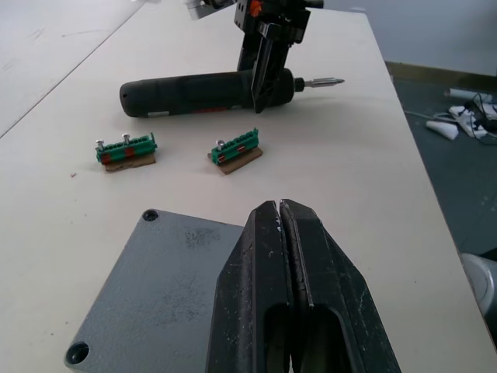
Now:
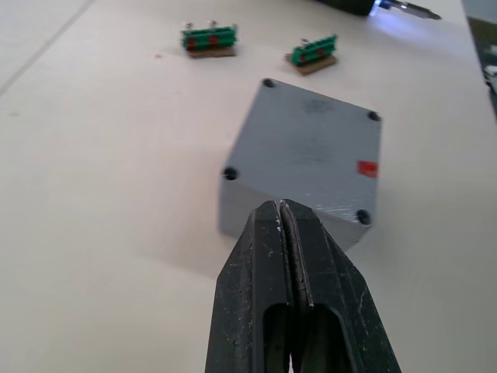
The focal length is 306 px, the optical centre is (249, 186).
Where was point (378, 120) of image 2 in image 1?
hidden
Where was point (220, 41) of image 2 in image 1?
[137, 151]
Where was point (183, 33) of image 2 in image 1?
[97, 149]
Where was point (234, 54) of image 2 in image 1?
[155, 160]
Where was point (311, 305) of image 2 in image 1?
on the gripper
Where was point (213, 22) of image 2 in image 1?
[126, 136]
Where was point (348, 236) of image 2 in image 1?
out of view
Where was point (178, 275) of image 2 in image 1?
out of view
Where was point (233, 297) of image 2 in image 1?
on the gripper
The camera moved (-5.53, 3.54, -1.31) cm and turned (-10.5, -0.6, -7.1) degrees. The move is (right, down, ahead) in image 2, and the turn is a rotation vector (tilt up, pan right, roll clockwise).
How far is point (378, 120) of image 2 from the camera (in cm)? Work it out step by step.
Match in image 1: hidden, so can't triangulate
Depth by eye ≈ 15.5 cm
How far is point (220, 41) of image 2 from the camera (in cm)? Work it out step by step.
Match in image 1: (137, 151)
Lens distortion: small
Without the rotation = (137, 151) rotated by (10.5, 0.6, 7.1) degrees = (145, 78)
Parallax in x = 145 − 220 = -75 px
Pixels from centre = 145 − 249 = -104 px
Depth = (focal length × move right − pixels from centre × move ahead) ÷ parallax = (306 × (-5.53) − (-104) × (-1.31)) ÷ (-75) = (-1692.18 − 136.24) ÷ (-75) = -1828.42 ÷ (-75) = 24.4 cm
